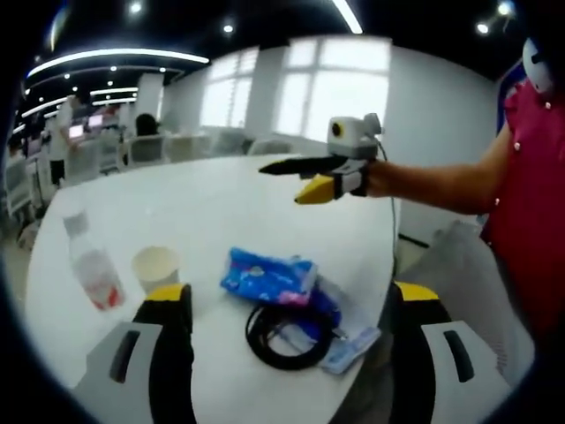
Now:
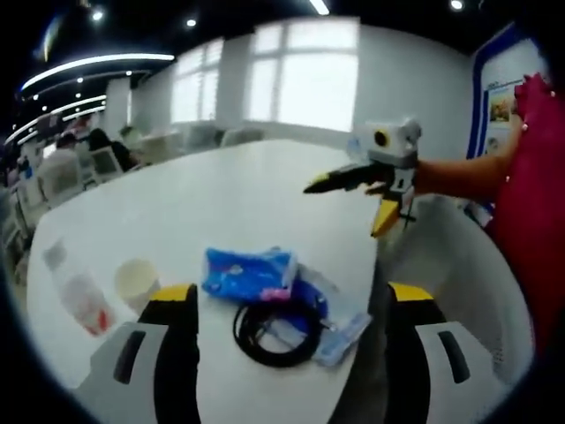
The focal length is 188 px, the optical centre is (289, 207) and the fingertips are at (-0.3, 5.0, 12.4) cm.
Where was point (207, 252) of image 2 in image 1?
[231, 251]
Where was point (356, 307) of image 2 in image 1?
[367, 321]
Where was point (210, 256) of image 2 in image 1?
[233, 255]
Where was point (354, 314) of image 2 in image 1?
[365, 327]
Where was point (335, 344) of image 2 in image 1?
[343, 353]
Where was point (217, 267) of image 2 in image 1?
[238, 267]
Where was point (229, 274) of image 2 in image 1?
[250, 274]
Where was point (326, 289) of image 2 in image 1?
[341, 301]
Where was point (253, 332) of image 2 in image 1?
[265, 333]
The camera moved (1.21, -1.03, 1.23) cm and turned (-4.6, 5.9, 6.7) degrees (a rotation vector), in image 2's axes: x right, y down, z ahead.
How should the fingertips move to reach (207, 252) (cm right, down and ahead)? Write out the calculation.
Match in image 1: (231, 251)
Lens distortion: small
Without the rotation = (231, 251) rotated by (4.6, -5.9, -6.7) degrees = (215, 244)
Parallax in x = 215 − 207 = 8 px, too small to triangulate
Estimated depth ≈ 25.7 cm
Right of the camera ≈ -12.3 cm
Down from the camera ≈ 6.7 cm
Offset = (right, down, depth) − fingertips = (-12.3, 6.7, 25.7) − (-0.3, 5.0, 12.4) = (-12.0, 1.7, 13.3) cm
Would the fingertips close on that exact spot? no
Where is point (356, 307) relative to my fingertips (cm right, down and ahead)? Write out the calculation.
Match in image 1: (367, 321)
Lens distortion: too large to triangulate
Estimated depth ≈ 24.1 cm
Right of the camera ≈ 10.0 cm
Down from the camera ≈ 15.1 cm
Offset = (right, down, depth) − fingertips = (10.0, 15.1, 24.1) − (-0.3, 5.0, 12.4) = (10.3, 10.1, 11.7) cm
Would the fingertips close on that exact spot? no
